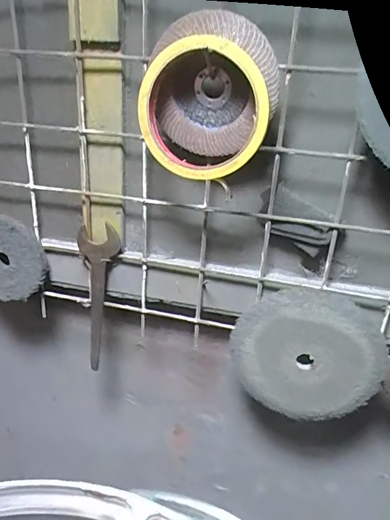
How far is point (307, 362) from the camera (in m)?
0.35
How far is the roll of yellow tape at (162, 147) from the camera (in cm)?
28.1
